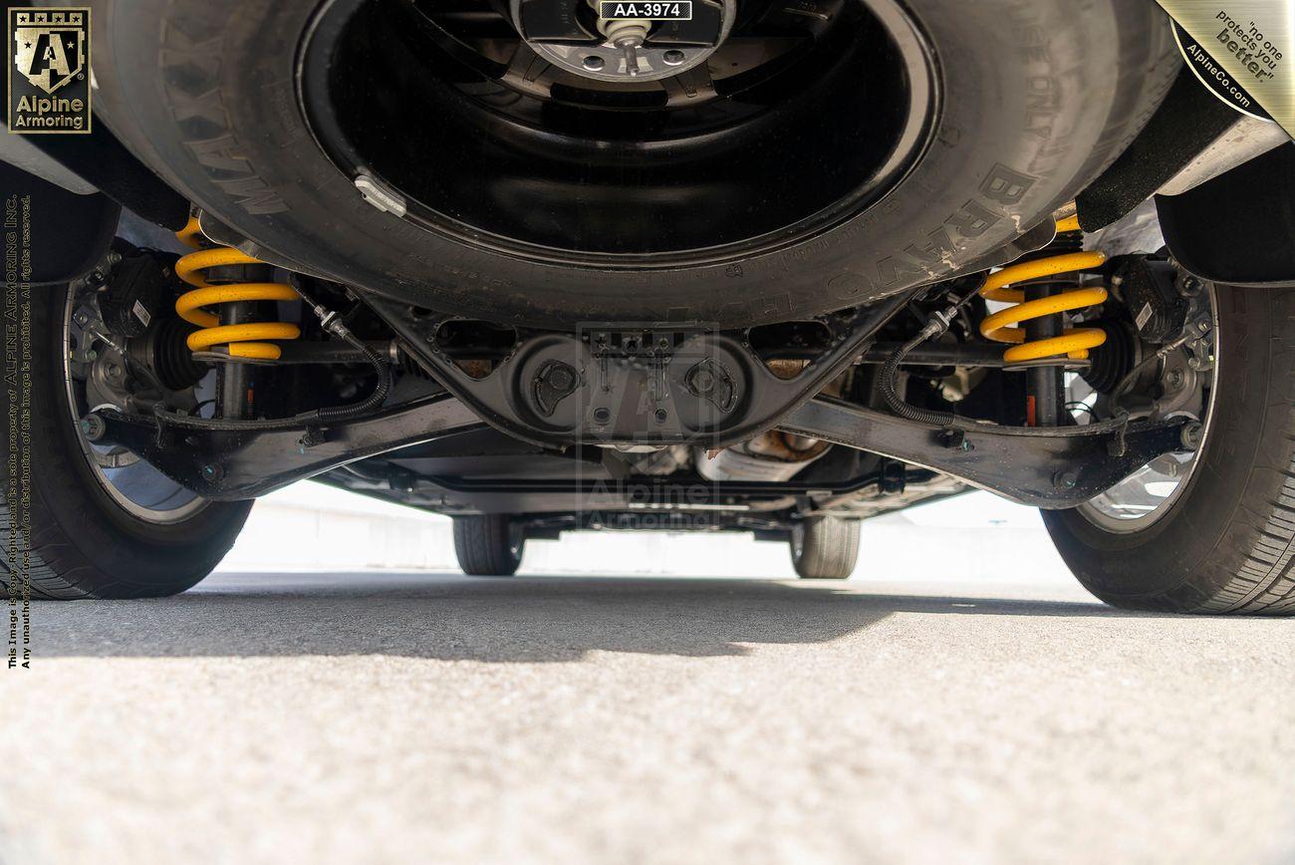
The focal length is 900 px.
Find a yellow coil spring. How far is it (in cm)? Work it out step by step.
Pixel: (227, 294)
Edge pixels: (176, 232), (275, 359)
Span in the image = sqrt((275 - 176)^2 + (359 - 232)^2) = 161 px
True span: about 19.8 cm
Depth = focal length * true span / span in the image = 900 * 19.8 / 161 = 110.7 cm
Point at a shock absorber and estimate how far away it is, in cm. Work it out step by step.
Pixel: (1045, 318)
Edge pixels: (1032, 424), (1058, 221)
Span in the image = sqrt((1058 - 1032)^2 + (424 - 221)^2) = 205 px
True span: about 25.6 cm
Depth = focal length * true span / span in the image = 900 * 25.6 / 205 = 112.4 cm
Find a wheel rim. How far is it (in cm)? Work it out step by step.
Pixel: (1161, 470)
Edge pixels: (1119, 532), (1212, 286)
Span in the image = sqrt((1212 - 1119)^2 + (532 - 286)^2) = 263 px
True span: about 38.0 cm
Depth = focal length * true span / span in the image = 900 * 38.0 / 263 = 130.0 cm
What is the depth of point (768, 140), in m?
0.947
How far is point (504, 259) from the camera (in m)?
0.900
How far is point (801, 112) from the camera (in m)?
0.930
